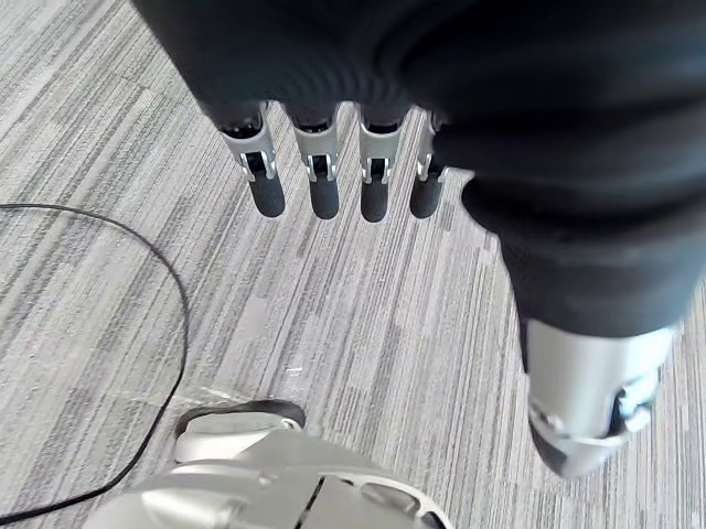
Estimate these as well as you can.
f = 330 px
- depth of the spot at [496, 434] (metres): 0.673
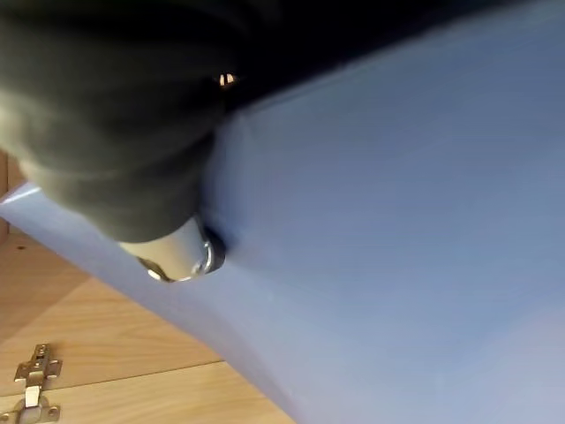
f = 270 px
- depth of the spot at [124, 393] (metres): 0.371
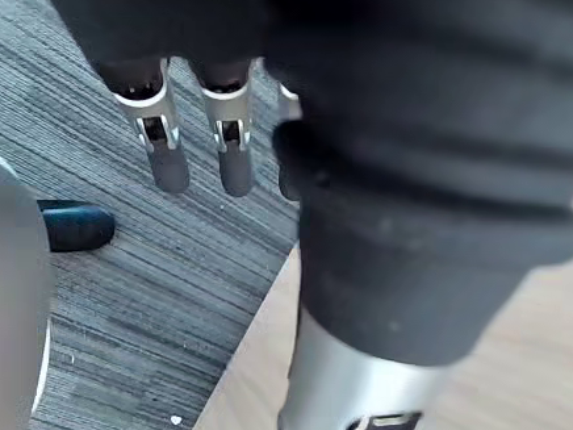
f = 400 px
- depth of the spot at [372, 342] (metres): 0.060
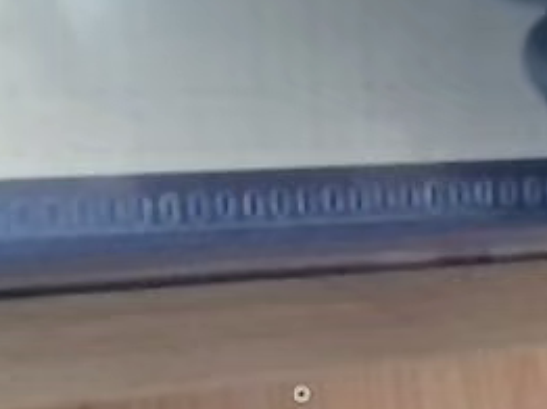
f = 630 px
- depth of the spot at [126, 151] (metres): 0.072
